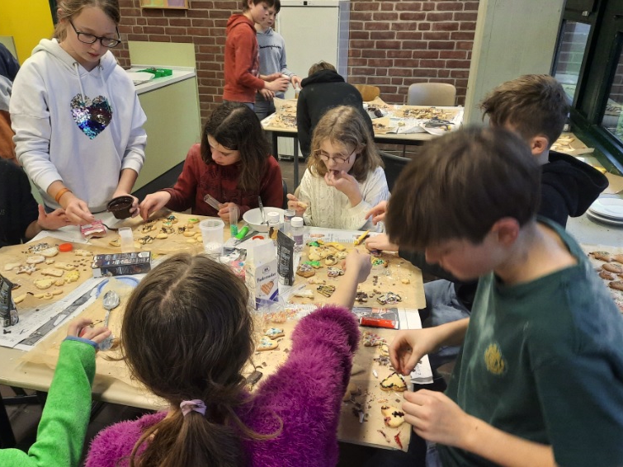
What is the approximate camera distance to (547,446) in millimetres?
871

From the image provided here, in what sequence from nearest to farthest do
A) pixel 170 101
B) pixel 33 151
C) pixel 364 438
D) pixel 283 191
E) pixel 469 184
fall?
pixel 469 184
pixel 364 438
pixel 33 151
pixel 283 191
pixel 170 101

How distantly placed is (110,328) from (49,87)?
1.19 meters

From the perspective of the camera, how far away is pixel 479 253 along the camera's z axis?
0.82m

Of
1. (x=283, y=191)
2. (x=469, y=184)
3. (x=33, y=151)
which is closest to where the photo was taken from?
(x=469, y=184)

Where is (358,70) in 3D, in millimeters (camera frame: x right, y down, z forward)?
(540, -1875, 5344)

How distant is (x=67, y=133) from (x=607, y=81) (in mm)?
3382

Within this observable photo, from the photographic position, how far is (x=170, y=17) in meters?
5.50

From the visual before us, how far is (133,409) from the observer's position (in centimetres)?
226

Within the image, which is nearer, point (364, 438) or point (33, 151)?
point (364, 438)

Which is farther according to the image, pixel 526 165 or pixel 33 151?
pixel 33 151

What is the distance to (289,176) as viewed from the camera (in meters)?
5.19

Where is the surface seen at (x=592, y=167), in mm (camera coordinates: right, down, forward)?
(1096, -256, 1828)

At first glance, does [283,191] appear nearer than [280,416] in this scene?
No

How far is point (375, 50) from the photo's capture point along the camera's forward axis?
5.22m

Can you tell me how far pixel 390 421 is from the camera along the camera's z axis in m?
1.16

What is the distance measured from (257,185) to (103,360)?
1.23 m

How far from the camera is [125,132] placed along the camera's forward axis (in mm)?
2290

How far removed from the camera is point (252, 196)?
241 cm

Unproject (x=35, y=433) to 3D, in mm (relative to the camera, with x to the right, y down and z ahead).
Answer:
(-1272, 920, 2115)

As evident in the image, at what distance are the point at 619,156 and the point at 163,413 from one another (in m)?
3.07

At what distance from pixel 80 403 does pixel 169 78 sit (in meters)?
4.43

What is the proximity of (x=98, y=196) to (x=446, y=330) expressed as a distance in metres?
1.78
